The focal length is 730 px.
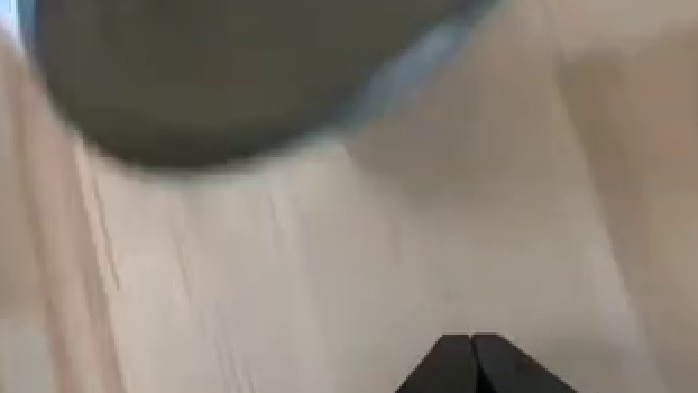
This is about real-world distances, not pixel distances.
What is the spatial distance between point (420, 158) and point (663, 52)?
0.046 metres

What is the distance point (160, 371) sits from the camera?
116 mm

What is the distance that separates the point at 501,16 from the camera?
12.6 cm

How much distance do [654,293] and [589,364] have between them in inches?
0.62

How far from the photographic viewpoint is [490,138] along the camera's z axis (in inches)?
4.76

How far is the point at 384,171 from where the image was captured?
121 mm

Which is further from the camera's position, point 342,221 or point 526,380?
point 342,221

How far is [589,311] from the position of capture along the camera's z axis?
0.368ft

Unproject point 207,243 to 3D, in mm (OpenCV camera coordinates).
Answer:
(-23, 8, 121)

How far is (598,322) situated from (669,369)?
0.044ft

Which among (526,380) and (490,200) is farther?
(490,200)

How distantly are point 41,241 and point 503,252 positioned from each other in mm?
76

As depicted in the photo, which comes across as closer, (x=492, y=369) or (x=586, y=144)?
(x=492, y=369)

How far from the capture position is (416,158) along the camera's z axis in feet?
0.398

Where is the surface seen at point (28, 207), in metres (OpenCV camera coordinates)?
(-0.053, 0.002, 0.125)

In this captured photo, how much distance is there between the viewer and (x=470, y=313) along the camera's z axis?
11.4cm

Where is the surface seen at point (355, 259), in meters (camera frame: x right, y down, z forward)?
(0.001, 0.010, 0.118)

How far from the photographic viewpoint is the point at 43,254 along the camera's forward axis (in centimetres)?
12.3

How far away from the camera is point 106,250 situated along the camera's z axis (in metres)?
0.122

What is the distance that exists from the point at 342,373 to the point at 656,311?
0.051 metres
